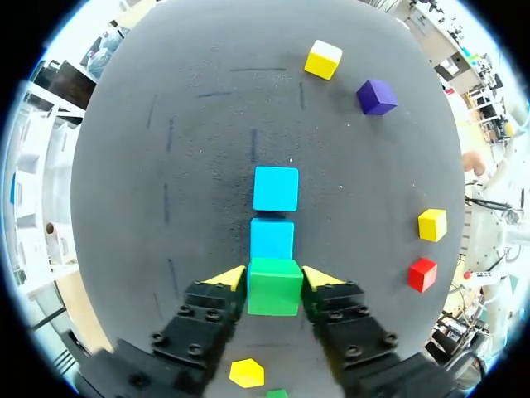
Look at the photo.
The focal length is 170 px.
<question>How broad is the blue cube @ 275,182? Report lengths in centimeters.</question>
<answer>2.9 centimeters</answer>
